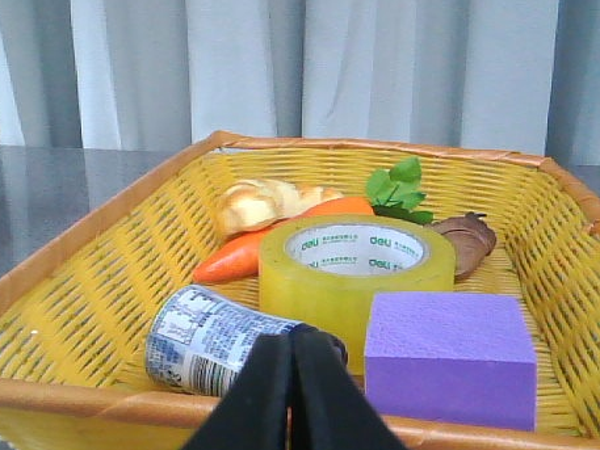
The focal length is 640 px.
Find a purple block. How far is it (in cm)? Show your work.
Pixel: (450, 337)
Edge pixels: (365, 355), (537, 364)
Span in the image = √((537 − 365)² + (364 − 355)²) = 172 px
True span ≈ 6.1 cm
Distance = focal length × true span / span in the image = 640 × 6.1 / 172 = 22.7 cm
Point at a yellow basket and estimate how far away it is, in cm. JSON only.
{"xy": [46, 305], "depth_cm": 29.2}
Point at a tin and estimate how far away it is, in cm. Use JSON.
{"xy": [210, 340], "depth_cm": 28.7}
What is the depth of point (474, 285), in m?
0.422
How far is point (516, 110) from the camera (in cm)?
69.9
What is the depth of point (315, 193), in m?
0.494
